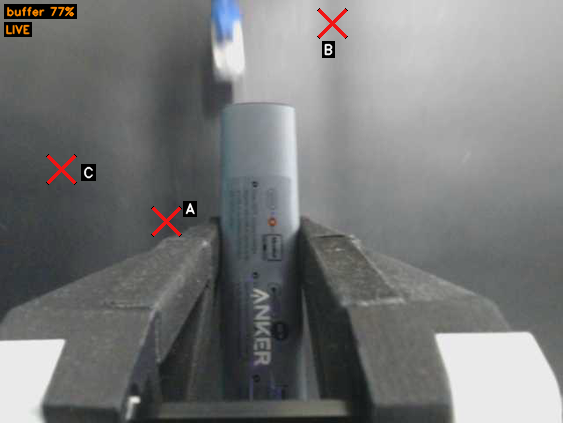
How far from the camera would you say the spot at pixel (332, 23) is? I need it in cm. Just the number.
30.2

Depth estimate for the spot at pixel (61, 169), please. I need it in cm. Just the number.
24.7

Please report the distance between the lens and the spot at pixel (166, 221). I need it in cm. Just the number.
23.9

